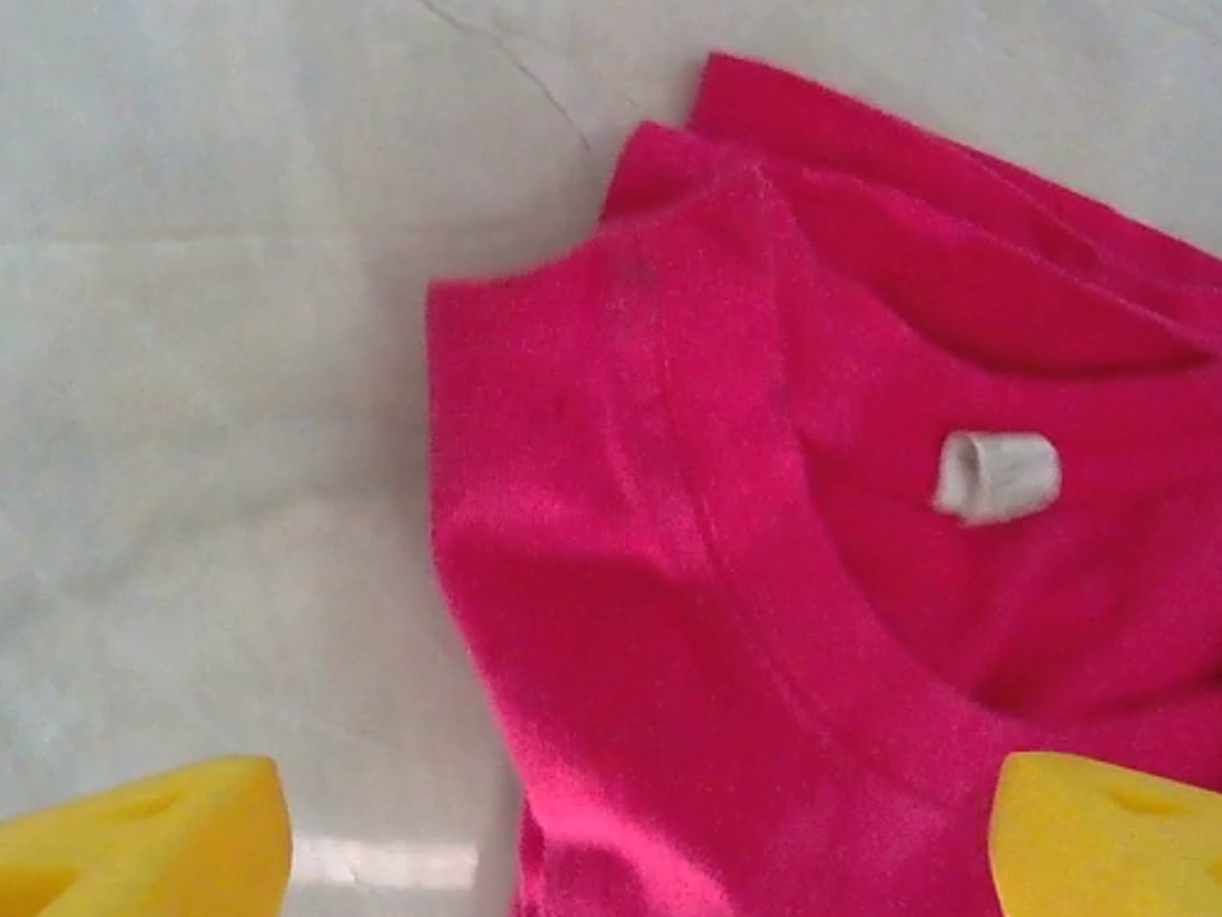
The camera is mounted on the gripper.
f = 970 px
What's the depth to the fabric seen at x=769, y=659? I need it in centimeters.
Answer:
16.9 cm
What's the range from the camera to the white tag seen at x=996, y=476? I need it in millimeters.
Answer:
190 mm
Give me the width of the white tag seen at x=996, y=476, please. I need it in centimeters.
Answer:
1.8 cm
